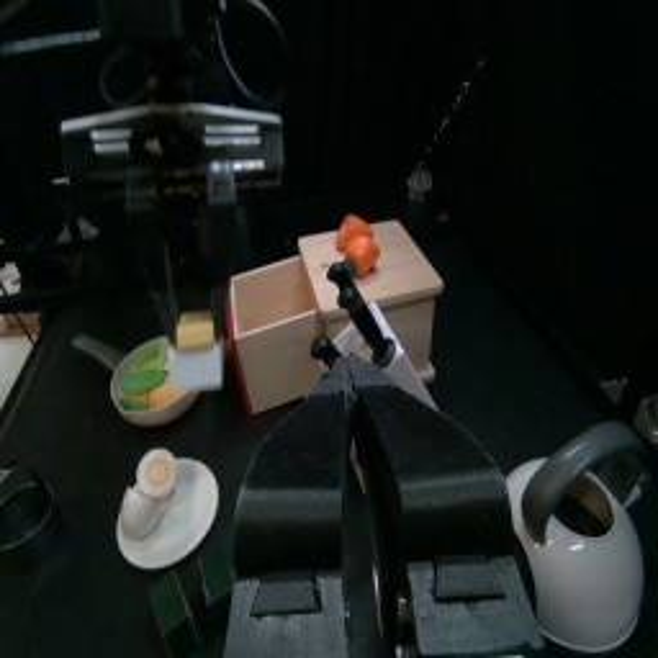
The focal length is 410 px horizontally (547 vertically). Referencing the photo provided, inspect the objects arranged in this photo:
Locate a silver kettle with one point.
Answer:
[587,535]

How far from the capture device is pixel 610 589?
323mm

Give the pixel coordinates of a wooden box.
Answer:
(330,312)
